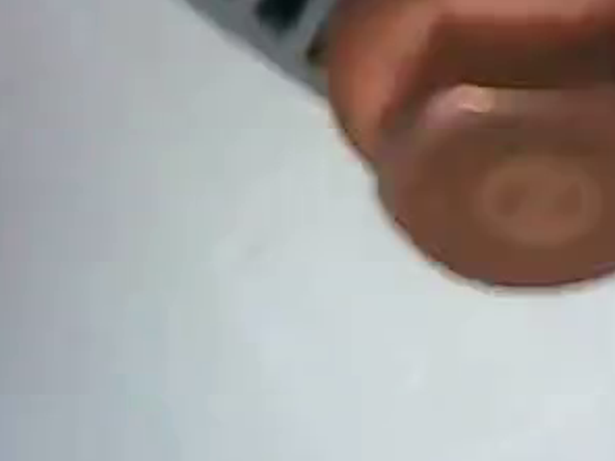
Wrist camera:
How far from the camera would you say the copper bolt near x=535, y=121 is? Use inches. 2.7 in
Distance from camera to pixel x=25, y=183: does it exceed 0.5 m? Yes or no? no
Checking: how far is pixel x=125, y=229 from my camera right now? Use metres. 0.304 m
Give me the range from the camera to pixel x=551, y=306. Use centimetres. 29.8 cm
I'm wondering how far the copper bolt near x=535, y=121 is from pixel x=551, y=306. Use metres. 0.240 m
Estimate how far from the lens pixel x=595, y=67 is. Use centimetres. 6.8 cm
